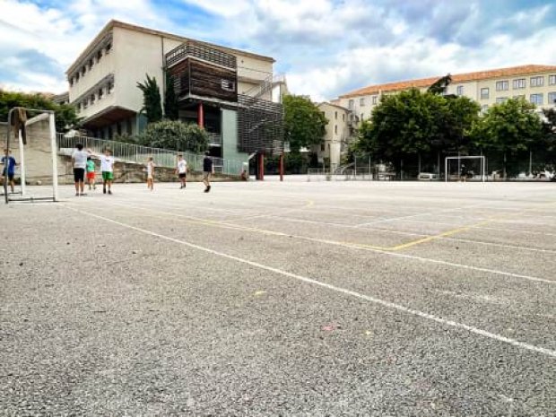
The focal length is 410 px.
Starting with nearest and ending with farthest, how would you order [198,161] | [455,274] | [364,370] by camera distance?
1. [364,370]
2. [455,274]
3. [198,161]

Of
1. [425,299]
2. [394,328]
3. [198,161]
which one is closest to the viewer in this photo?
[394,328]

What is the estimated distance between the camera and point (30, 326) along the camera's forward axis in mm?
2859

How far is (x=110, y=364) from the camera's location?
2324 mm

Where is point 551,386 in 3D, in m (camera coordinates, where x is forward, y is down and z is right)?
(2.06, 0.89, 1.37)

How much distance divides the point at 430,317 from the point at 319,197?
12.6 meters

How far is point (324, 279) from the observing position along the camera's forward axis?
160 inches

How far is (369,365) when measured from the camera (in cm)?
230

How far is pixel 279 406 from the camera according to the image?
6.31ft

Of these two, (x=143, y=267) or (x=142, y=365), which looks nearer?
(x=142, y=365)

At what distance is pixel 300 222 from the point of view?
8.20 m

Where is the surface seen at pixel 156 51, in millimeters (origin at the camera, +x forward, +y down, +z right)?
(37906, -14405, -11153)

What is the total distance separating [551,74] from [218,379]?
94541 millimetres

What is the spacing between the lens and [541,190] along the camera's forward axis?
20984 millimetres

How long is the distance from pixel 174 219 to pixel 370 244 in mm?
4570

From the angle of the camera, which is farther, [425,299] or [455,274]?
[455,274]

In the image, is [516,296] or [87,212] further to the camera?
[87,212]

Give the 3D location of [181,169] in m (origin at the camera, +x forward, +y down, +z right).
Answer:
(21.36, -1.99, -4.99)

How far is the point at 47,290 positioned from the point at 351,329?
8.94 ft

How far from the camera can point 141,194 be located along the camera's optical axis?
57.3 ft

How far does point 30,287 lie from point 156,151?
27.7m

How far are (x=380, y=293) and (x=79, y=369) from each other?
238cm

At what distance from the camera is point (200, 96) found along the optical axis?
35.6 metres
